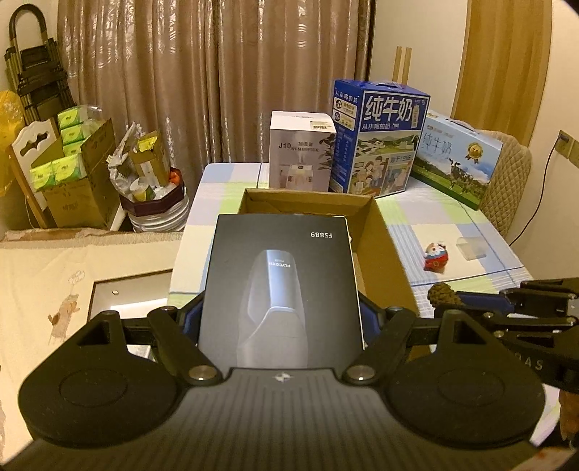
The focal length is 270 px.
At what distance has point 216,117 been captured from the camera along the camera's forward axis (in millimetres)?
1443

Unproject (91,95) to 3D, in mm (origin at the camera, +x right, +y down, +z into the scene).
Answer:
(-1211, -848, 1229)

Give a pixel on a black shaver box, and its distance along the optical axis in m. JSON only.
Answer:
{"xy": [282, 286], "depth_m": 0.127}

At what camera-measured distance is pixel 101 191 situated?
0.933 metres

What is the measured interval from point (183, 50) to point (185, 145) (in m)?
0.599

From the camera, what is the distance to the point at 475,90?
2.070ft

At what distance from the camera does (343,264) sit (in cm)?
13.8

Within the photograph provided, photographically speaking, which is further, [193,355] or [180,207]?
[180,207]

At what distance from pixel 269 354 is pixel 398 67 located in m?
1.245

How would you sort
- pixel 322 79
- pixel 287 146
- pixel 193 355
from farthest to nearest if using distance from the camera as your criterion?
pixel 322 79
pixel 287 146
pixel 193 355

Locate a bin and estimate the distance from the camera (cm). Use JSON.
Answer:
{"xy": [156, 203], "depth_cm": 102.0}

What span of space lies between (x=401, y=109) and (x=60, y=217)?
1.289m

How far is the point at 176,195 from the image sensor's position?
110.0 cm

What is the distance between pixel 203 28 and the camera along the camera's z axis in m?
1.081

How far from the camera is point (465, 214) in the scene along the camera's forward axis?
0.632 m

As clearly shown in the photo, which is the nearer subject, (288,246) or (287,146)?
(288,246)

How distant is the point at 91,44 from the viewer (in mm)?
1020

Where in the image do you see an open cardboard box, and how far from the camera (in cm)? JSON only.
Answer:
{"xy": [384, 232], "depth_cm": 37.0}

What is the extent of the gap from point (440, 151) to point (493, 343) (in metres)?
0.763

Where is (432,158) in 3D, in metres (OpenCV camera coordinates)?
(0.441, -0.208, 0.692)
